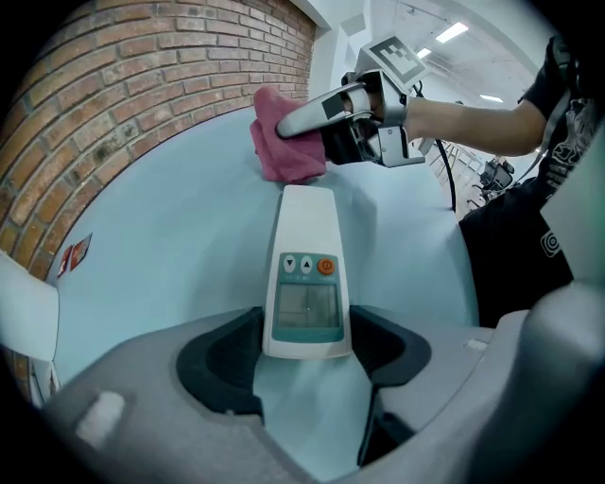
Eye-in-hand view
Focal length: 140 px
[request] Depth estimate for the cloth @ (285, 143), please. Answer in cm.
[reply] 14.3
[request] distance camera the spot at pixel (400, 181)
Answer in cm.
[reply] 23.4
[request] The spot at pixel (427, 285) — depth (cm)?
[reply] 12.4
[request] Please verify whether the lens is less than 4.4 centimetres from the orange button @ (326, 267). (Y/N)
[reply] N
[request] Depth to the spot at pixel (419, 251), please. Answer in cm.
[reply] 14.7
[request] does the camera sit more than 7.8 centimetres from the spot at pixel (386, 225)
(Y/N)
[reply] Y
